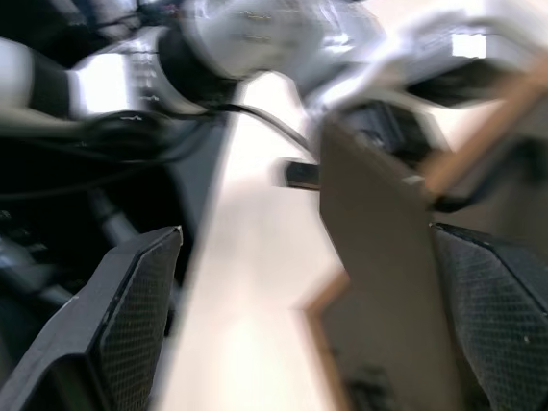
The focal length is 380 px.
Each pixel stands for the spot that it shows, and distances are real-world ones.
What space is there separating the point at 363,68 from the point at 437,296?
0.398 ft

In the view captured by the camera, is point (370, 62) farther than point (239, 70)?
No

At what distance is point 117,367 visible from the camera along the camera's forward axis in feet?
0.200

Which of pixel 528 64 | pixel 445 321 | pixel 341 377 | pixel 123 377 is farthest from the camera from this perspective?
pixel 341 377

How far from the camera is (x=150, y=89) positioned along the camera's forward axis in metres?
0.270

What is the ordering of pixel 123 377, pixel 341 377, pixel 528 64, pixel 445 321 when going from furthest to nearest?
pixel 341 377 → pixel 528 64 → pixel 445 321 → pixel 123 377

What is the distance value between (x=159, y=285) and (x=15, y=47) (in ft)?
0.859

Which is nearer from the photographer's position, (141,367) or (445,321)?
(141,367)

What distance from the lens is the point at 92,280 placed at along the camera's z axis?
6.9 centimetres

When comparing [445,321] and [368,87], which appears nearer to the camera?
[445,321]

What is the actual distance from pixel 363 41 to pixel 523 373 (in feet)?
0.611

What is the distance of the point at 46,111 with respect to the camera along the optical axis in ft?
0.867

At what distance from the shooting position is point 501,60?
15.1 cm

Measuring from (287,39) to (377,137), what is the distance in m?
0.084

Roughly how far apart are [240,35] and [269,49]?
0.019 metres

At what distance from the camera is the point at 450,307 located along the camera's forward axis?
9.2cm

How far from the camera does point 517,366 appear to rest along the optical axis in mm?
69

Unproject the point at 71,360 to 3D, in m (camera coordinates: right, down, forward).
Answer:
(-0.030, 0.023, 0.055)

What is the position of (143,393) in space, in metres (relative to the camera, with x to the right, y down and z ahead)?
(-0.025, 0.036, 0.071)

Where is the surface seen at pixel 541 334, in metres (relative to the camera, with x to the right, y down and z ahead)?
(0.044, 0.021, 0.062)

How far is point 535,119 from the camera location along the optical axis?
0.142 m

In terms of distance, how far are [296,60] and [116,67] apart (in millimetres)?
139

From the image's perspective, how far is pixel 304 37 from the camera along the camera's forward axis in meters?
0.217
